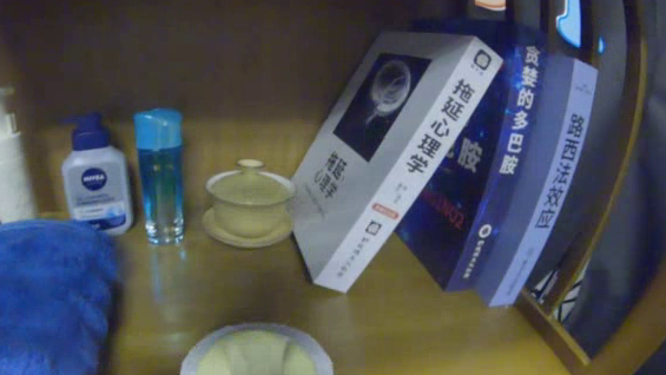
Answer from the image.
pixel (155, 4) range from camera	31 cm
depth at the countertop at (441, 372)	23 cm
range pixel (591, 271) to the countertop at (441, 372)	100 cm
pixel (309, 278) camera distance	32 cm
